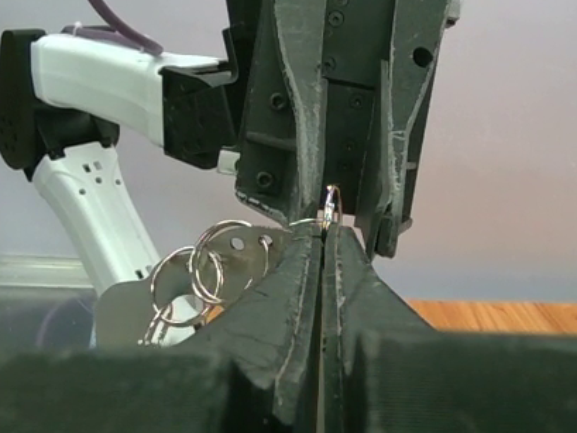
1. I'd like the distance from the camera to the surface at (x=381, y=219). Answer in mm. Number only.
173
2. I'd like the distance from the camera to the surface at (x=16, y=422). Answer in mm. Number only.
34
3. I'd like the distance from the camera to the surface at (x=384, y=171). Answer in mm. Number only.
177
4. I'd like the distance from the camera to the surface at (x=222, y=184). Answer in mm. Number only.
798
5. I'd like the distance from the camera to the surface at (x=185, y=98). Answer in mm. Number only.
360
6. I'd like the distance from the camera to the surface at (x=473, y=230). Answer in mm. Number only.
890
